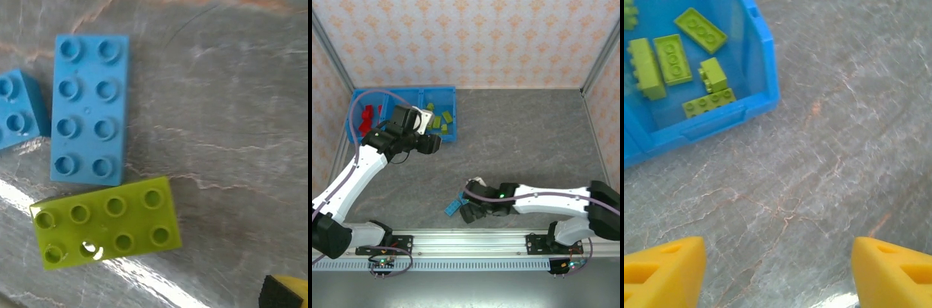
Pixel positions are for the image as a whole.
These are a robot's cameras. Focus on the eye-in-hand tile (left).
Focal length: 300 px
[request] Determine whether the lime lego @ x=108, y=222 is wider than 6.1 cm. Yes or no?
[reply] no
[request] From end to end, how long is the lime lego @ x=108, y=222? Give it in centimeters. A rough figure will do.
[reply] roughly 6 cm
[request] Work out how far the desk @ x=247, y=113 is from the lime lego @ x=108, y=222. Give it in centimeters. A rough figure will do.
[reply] roughly 8 cm
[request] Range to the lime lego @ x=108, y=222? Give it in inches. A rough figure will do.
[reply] roughly 5 in
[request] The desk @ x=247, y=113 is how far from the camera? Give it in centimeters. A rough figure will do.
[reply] roughly 14 cm
